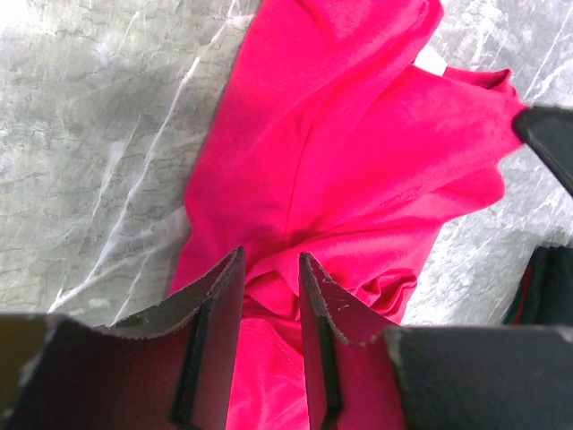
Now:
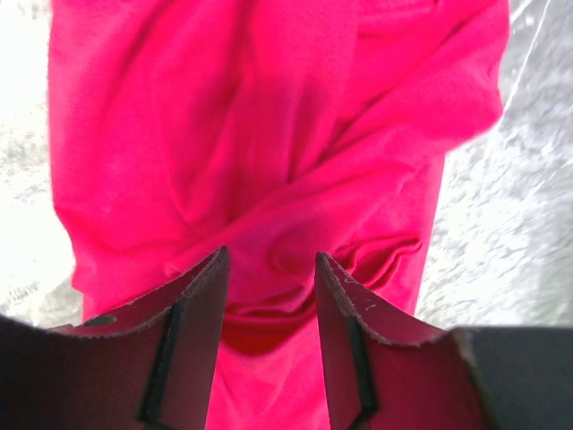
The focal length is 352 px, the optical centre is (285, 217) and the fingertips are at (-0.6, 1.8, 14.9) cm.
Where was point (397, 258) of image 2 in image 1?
[403, 291]
